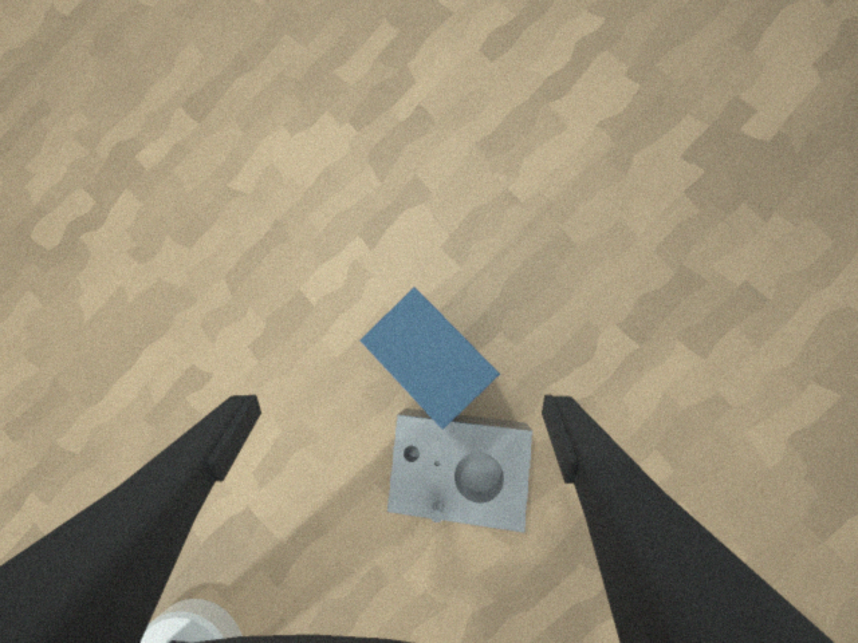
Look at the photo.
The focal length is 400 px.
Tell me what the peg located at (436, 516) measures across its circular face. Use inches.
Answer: 0.3 in
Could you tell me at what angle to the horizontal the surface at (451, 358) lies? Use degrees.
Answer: 0°
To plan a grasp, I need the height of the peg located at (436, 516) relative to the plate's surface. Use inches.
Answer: 0.7 in
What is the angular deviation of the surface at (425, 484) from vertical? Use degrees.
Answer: 90°
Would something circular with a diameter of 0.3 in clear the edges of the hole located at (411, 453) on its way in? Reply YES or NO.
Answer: YES
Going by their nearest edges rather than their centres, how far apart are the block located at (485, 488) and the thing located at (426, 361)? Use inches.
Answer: 0.4 in
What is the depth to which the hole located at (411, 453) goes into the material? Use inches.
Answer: 0.6 in
